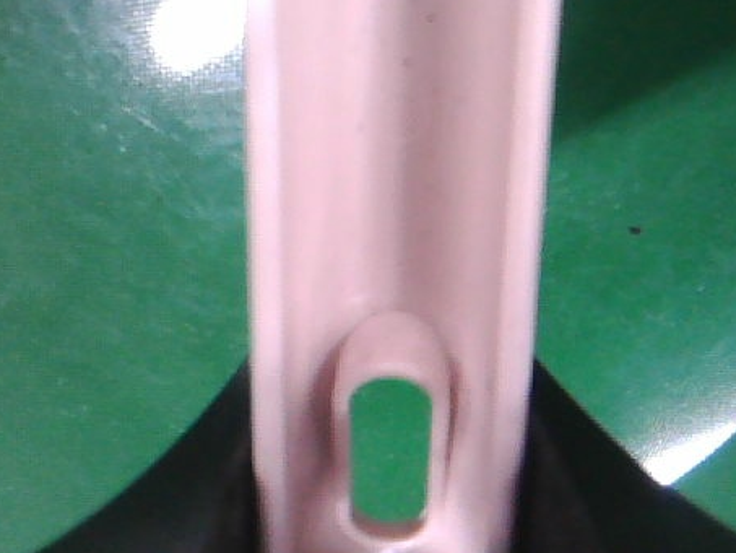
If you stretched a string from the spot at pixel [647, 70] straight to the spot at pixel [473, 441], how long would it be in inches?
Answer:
The spot at pixel [647, 70] and the spot at pixel [473, 441] sit about 3.6 inches from each other.
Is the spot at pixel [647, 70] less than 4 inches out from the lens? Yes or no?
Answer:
no
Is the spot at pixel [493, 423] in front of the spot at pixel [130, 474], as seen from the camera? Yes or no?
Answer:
yes
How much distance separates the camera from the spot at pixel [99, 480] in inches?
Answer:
The spot at pixel [99, 480] has a depth from the camera of 10.3 inches.
